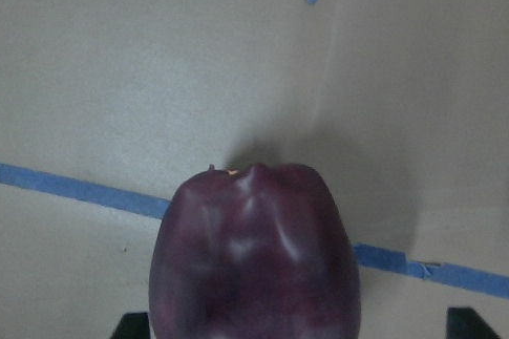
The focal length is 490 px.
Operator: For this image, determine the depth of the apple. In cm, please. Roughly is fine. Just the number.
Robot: 16
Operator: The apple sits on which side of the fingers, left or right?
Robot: left
